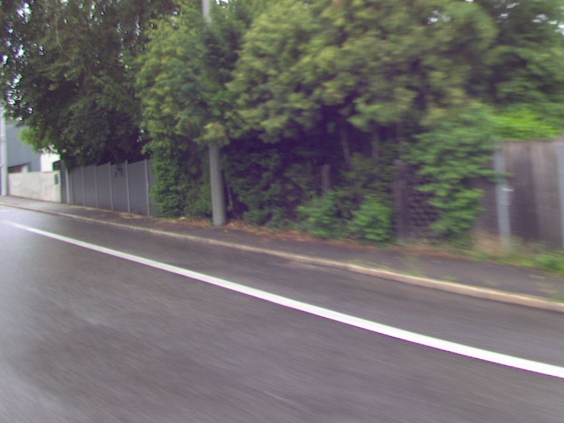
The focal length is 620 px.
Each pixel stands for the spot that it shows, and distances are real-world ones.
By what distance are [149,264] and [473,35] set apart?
6813mm

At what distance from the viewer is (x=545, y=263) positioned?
345 inches

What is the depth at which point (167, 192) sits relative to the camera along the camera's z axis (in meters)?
19.1

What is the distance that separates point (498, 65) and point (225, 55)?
243 inches

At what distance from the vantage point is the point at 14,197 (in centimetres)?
3800

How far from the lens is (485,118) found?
9971 millimetres

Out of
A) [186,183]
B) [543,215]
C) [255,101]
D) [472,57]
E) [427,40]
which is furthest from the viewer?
[186,183]

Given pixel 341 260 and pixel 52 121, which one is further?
pixel 52 121

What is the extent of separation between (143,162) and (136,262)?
9817 millimetres

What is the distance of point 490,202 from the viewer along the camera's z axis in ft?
31.6

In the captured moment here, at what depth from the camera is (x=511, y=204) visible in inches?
367

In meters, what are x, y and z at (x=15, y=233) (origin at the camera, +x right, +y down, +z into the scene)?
(-7.45, 0.58, 17.97)

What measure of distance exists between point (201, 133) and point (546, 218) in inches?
318

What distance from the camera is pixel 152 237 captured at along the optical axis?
16064mm

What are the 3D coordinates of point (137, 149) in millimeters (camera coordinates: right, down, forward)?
(-4927, -2066, 21567)

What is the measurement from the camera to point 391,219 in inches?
437

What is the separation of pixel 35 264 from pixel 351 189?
19.9ft

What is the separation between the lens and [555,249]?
8.77 metres

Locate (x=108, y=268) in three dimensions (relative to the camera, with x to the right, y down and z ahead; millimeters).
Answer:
(-2991, 951, 11078)

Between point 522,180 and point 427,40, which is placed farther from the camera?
point 427,40

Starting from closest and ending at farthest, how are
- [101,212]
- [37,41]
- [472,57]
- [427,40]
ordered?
[427,40]
[472,57]
[37,41]
[101,212]

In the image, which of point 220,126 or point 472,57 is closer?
point 472,57

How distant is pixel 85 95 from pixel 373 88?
45.4 ft
